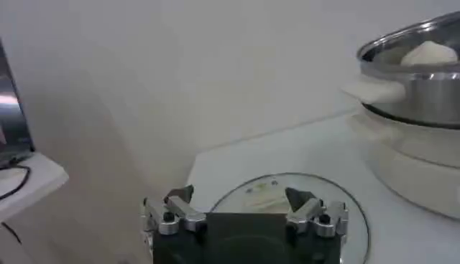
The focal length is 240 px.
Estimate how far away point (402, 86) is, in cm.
27.8
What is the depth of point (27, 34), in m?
0.666
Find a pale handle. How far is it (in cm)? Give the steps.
Position in the image: (371, 90)
Opposite edges: (345, 85), (404, 97)
Apparent size = sqrt((404 - 345)**2 + (97 - 85)**2) = 60 px
Physical size ~ 7.8 cm
Distance = focal length * physical size / apparent size = 240 * 7.8 / 60 = 31.2 cm
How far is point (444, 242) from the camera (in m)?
0.299
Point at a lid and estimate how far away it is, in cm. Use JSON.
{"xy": [257, 196], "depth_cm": 46.7}
